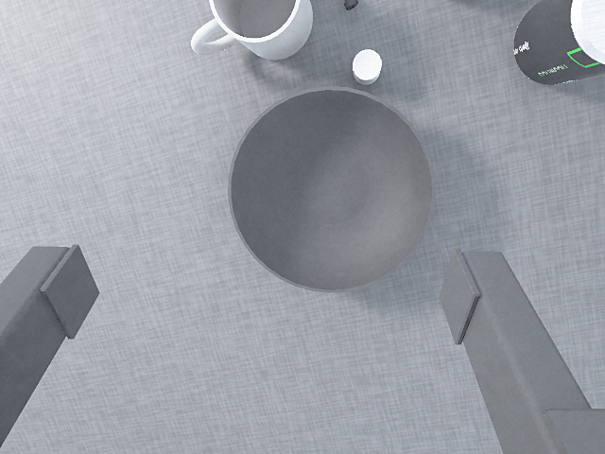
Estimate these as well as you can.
The actual distance between the bowl at (x=331, y=189) and the spot at pixel (x=337, y=168) is close to 0.9 inches.
The actual distance between the mug at (x=257, y=25) and the cylinder at (x=367, y=66) is close to 4.6 inches.
The actual distance between the can at (x=561, y=41) and the spot at pixel (x=240, y=377) is close to 17.6 inches.
The actual distance between the spot at pixel (x=536, y=302) and the spot at pixel (x=307, y=370) is close to 10.0 inches.
The actual distance between the spot at pixel (x=328, y=256) and the spot at pixel (x=322, y=8) is close to 9.4 inches.
The cylinder at (x=367, y=66) appears at a camera distance of 13.8 inches.
The bowl at (x=331, y=189) appears at a camera distance of 16.1 inches.
